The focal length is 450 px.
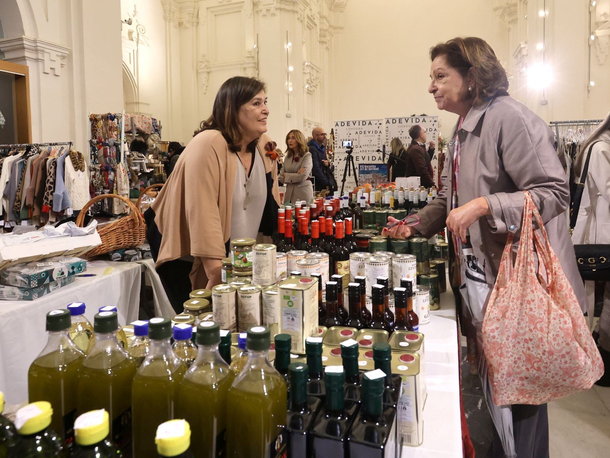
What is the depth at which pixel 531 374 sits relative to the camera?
155cm

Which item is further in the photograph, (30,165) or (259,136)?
(30,165)

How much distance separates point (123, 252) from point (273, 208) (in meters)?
1.35

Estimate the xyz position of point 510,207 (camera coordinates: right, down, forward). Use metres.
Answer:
(0.72, -0.07, 1.58)

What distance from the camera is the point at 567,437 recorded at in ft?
8.87

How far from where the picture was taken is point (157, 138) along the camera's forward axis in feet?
26.8

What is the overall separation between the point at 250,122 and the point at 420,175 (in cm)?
417

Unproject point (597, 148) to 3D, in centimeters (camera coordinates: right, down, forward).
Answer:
(198, -54, 301)

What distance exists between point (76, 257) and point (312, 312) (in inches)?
80.6

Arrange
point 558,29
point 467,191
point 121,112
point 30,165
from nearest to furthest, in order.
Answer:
point 467,191
point 30,165
point 121,112
point 558,29

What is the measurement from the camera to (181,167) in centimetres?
229

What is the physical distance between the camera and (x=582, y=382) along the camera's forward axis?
5.06ft

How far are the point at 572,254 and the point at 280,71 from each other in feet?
39.6

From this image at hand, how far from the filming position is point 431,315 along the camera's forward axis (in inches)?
76.8

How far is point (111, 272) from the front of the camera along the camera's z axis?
3.00 metres

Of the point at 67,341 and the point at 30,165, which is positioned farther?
the point at 30,165

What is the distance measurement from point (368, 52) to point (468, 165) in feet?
53.9

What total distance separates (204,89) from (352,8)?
688 cm

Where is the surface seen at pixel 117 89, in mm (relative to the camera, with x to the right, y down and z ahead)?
(-2739, -2037, 6694)

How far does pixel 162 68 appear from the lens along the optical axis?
535 inches

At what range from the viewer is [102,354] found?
2.86 ft

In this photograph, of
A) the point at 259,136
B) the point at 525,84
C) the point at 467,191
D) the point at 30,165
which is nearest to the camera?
the point at 467,191

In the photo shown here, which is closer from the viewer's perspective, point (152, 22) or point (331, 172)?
point (331, 172)
